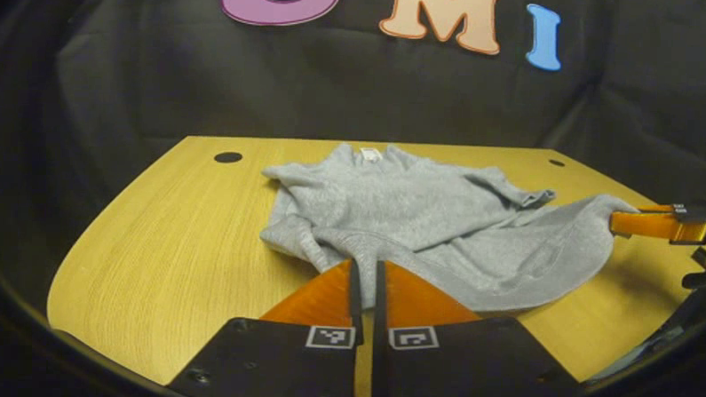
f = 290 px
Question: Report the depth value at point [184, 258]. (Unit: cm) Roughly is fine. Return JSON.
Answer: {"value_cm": 26}

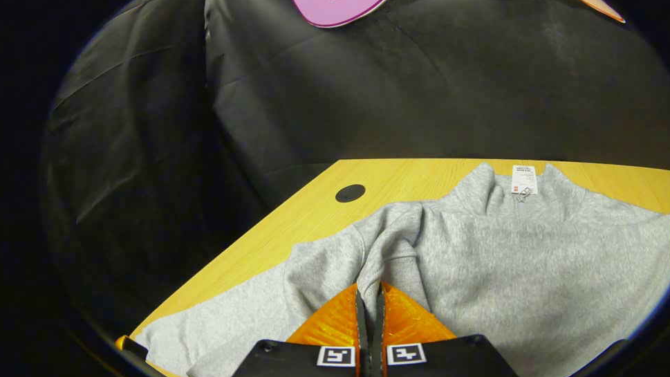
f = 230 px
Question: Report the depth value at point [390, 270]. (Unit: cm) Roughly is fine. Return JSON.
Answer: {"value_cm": 15}

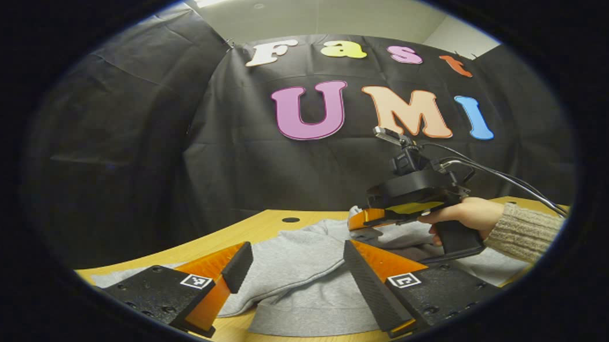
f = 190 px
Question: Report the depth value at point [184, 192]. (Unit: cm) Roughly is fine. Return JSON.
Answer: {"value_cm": 70}

